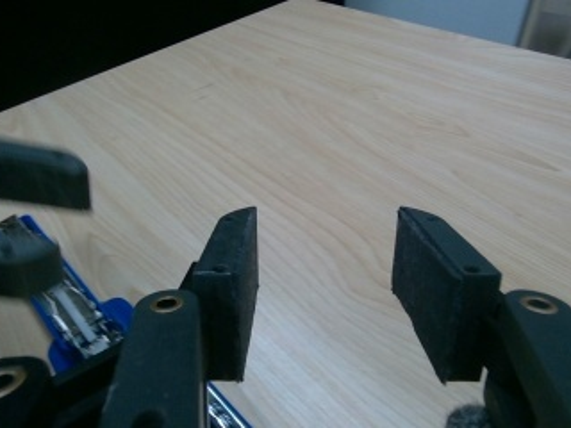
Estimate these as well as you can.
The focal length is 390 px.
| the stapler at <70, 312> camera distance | 0.202 meters |
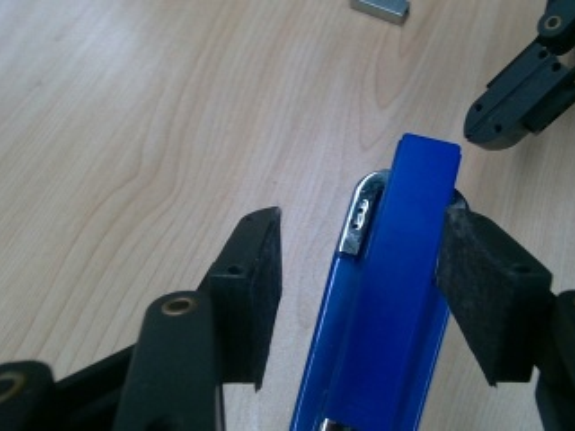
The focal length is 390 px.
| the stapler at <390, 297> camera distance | 0.131 meters |
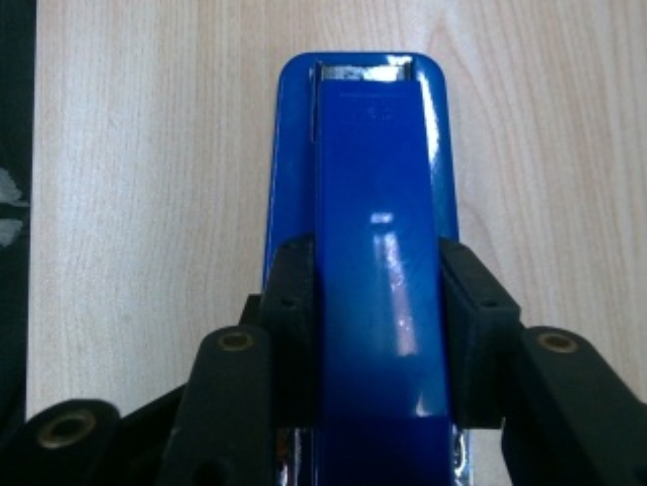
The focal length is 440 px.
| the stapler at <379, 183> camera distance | 0.088 meters |
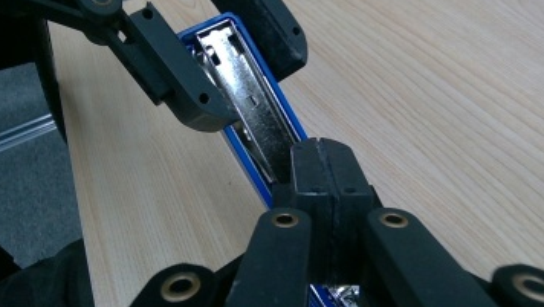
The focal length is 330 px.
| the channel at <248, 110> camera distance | 0.112 meters |
